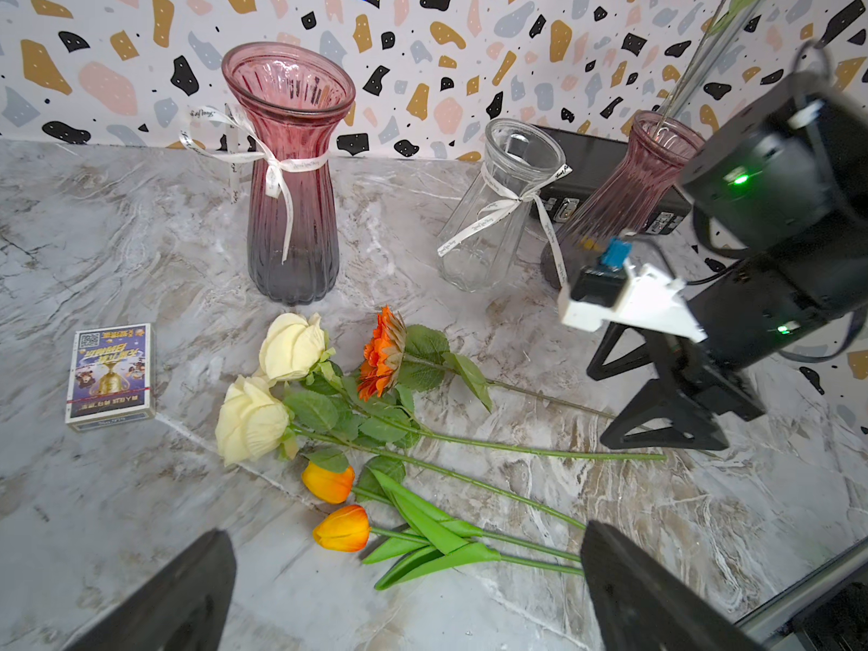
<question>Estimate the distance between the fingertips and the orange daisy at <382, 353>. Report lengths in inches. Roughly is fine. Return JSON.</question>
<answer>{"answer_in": 10}</answer>
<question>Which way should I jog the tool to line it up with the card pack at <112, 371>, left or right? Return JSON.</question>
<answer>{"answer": "left"}</answer>
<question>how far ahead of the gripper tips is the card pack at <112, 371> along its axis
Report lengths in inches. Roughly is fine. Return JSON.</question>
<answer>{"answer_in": 9}</answer>
